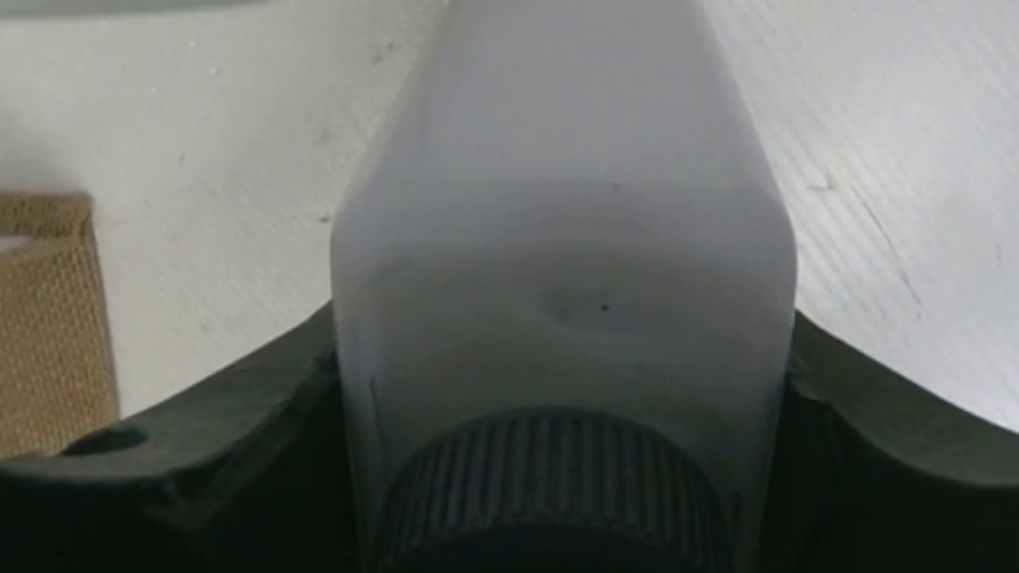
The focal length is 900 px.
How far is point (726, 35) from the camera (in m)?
0.25
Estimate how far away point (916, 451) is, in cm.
7.2
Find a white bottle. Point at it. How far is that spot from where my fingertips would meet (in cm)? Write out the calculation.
Where the fingertips would meet: at (563, 274), depth: about 14.9 cm
White bottle: at (564, 236), depth: about 8.3 cm
Ahead = object depth - fingertip depth = 8.3 - 14.9 = -6.6 cm
Right of the fingertips: about 0.1 cm
Down from the fingertips: about -1.1 cm
Straight-line distance = sqrt(ahead^2 + right^2 + down^2) = sqrt((-6.6)^2 + 0.1^2 + (-1.1)^2) = 6.7 cm
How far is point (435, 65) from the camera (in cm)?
11.2
